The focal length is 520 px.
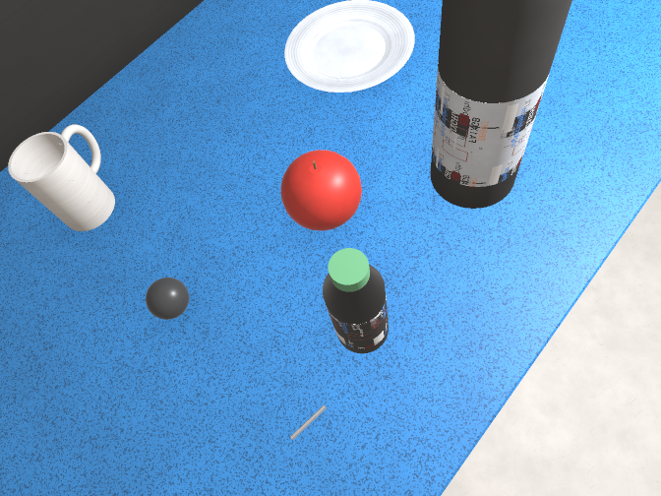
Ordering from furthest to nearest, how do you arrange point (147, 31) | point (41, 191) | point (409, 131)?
point (147, 31) > point (409, 131) > point (41, 191)

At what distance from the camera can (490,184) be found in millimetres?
509

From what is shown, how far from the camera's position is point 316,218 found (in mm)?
507

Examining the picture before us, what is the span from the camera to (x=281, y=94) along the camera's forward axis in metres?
0.659

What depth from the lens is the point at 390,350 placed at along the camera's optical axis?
48.7 centimetres

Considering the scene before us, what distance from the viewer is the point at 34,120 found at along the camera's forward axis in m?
0.678

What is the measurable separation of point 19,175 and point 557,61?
2.040ft

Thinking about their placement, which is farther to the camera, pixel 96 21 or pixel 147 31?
pixel 147 31

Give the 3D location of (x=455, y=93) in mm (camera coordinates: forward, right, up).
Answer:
(421, 101, 124)

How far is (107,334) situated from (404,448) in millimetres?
320

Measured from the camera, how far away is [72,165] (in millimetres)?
531

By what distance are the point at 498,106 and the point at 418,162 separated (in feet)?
0.567

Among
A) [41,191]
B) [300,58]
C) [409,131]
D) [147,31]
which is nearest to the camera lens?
[41,191]

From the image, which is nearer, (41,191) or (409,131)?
(41,191)

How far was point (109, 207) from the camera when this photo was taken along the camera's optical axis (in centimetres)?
60.1

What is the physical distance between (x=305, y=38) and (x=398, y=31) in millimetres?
122

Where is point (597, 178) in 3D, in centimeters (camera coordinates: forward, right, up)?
(54.4, 27.4, 7.1)

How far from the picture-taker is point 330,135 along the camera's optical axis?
0.617 m

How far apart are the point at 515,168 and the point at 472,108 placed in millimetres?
114

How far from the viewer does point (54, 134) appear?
53.7 centimetres

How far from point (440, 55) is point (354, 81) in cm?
23.4

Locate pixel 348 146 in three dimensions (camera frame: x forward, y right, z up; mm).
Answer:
(606, 21, 119)
